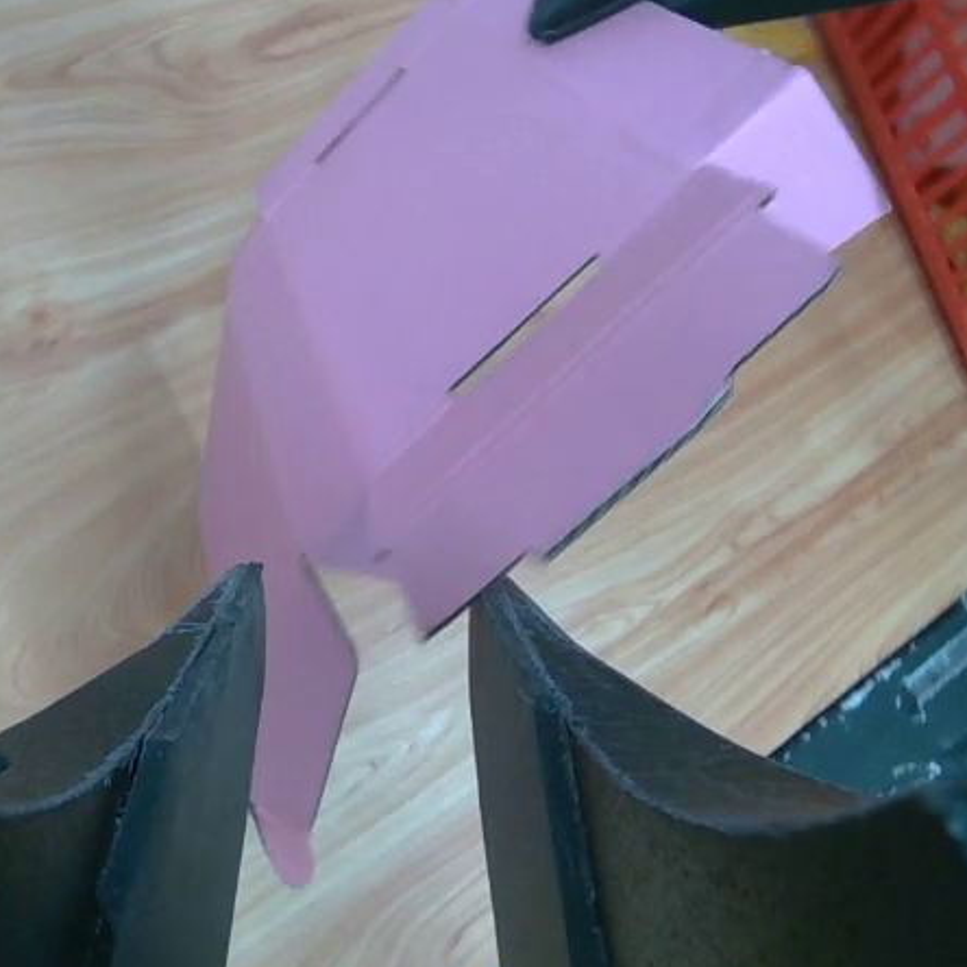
Left or right: which way must the jaws travel to line up with the pink cardboard seen at (637, 149)?
right

How far forward, along the gripper's axis, is the pink cardboard seen at (637, 149) from the tips of the jaws? Measure in cm.
7.6 centimetres

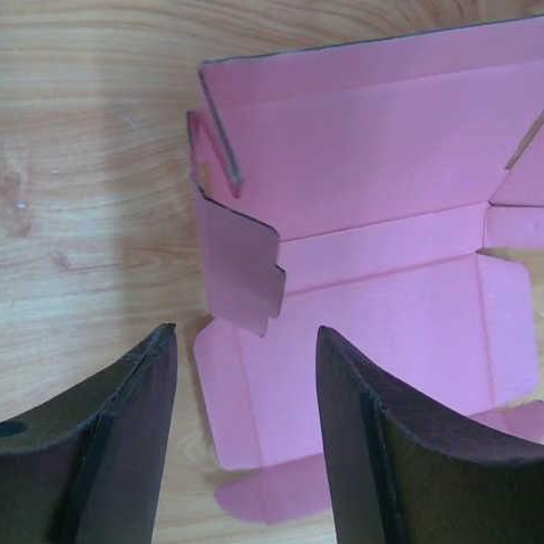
Left or right: which way must the jaws travel to line up with the pink cardboard seen at (396, 153)?
right

How far forward, along the gripper's axis, is the pink cardboard seen at (396, 153) from the tips of the jaws? Measure in cm.
6.0 centimetres

